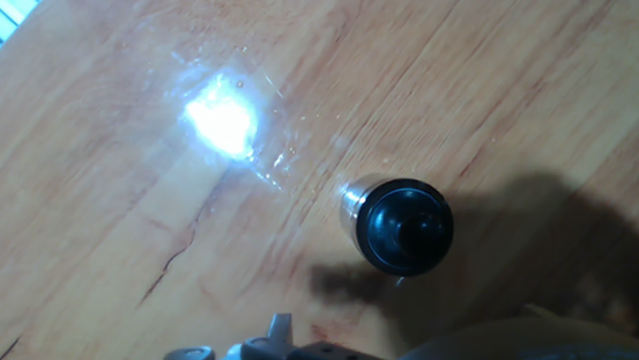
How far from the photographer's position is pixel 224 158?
442 mm

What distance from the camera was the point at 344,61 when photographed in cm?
44.5

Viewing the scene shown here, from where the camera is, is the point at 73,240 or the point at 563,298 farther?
the point at 563,298

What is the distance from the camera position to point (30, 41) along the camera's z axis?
1.407ft

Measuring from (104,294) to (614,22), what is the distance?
493 millimetres

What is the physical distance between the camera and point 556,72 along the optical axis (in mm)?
455

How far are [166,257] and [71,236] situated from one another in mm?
81

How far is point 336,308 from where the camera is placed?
1.491 ft

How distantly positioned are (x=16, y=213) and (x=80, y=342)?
0.395 ft

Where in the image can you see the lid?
(405,227)

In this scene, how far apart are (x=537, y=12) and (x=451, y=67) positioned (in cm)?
8.7

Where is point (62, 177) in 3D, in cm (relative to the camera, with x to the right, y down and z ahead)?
(-21.4, -0.2, 43.5)

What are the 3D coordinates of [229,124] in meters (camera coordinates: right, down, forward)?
(-0.076, -0.047, 0.441)

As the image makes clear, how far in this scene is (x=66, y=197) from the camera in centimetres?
43.6

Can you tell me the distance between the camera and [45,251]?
43.7 cm

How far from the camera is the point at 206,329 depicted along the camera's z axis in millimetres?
448

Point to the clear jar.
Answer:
(348, 199)
